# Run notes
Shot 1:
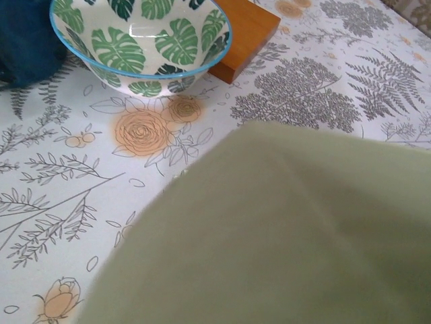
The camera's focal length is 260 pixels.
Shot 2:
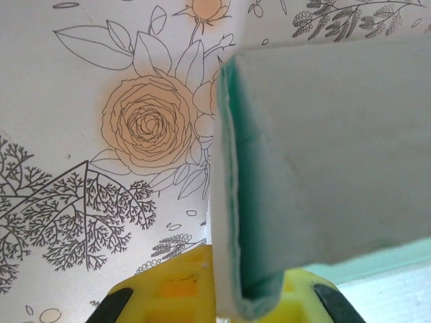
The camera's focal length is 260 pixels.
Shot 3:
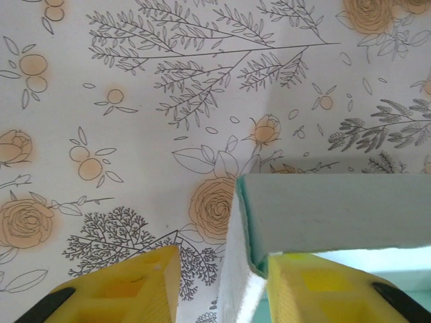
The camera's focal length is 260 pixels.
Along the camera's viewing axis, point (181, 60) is 15 centimeters out.
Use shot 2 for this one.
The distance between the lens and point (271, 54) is 13 centimeters.
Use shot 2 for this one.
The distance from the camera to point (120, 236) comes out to 11 centimeters.
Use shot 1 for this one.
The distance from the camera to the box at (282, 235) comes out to 19 centimeters.
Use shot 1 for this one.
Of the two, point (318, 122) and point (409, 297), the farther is point (318, 122).
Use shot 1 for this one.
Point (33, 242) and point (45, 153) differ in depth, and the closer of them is point (33, 242).
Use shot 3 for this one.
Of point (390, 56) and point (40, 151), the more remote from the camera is point (390, 56).
